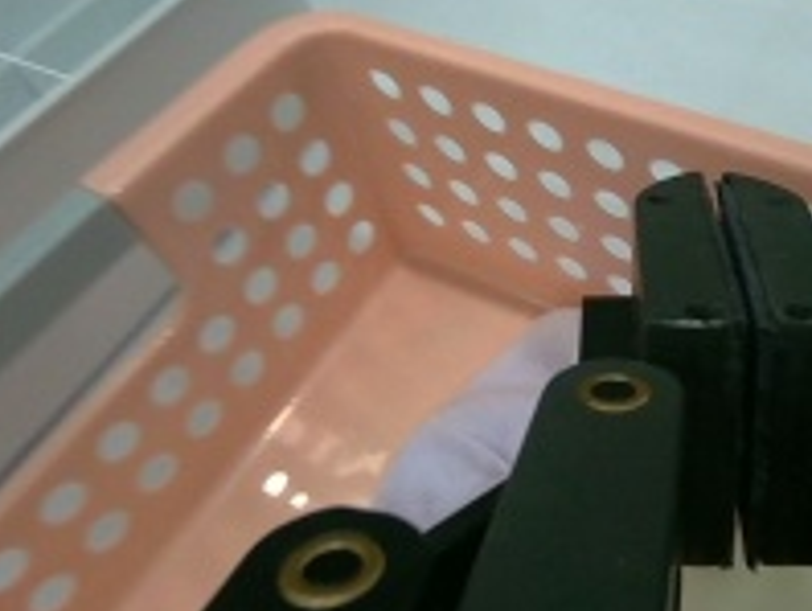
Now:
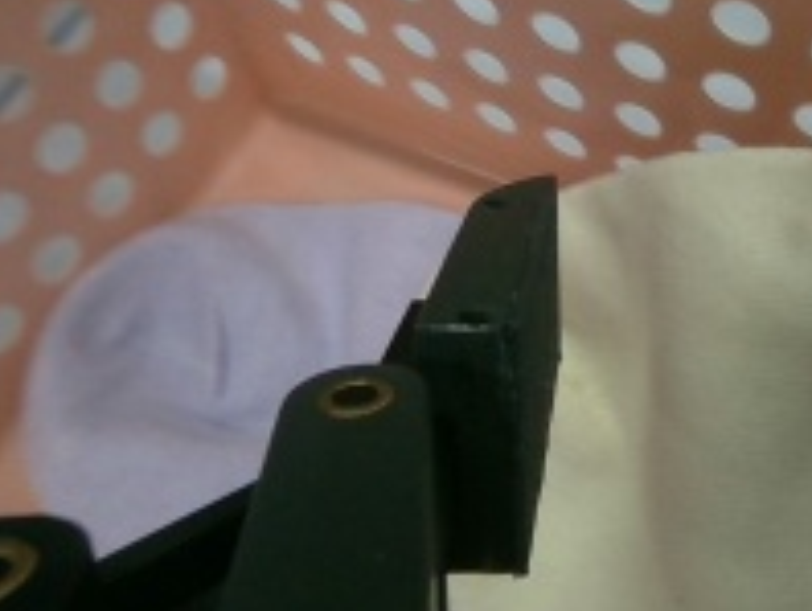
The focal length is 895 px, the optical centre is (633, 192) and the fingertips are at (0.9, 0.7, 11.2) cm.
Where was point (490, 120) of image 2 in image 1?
[566, 269]
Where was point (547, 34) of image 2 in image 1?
[607, 206]
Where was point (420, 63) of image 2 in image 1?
[516, 227]
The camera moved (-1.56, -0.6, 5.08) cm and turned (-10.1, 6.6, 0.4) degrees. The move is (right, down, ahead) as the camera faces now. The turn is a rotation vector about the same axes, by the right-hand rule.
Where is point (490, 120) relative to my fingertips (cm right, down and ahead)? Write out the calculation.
Same point in image 1: (566, 269)
Lens distortion: small
With the camera's turn undone = (566, 269) rotated by (10.1, -6.6, -0.4) degrees = (461, 111)
Shift in x = 461 − 490 = -29 px
Pixels from centre = 461 − 633 = -172 px
Depth = (focal length × move right − pixels from centre × move ahead) / shift = (895 × (-1.56) − (-172) × 5.08) / (-29) = (-1396.2 − (-873.76)) / (-29) = -522.44 / (-29) = 18.0 cm
Right of the camera = (x − centre x) × depth / focal length = (490 − 633) × 18.0 / 895 = -2.9 cm
Down from the camera = (y − centre y) × depth / focal length = (120 − 192) × 18.0 / 895 = -1.4 cm
Offset = (right, down, depth) − fingertips = (-2.9, -1.4, 18.0) − (0.9, 0.7, 11.2) = (-3.8, -2.1, 6.8) cm
Is that point where the fingertips would close? no
